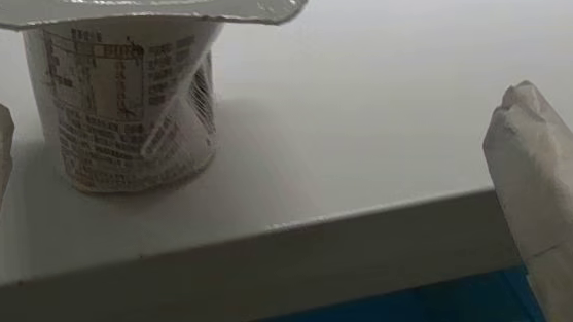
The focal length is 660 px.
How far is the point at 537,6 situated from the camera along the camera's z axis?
0.23 m

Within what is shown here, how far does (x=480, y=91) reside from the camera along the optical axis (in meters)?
0.21

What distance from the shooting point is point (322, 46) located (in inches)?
9.02

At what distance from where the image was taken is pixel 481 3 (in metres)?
0.24

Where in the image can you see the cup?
[130,12]
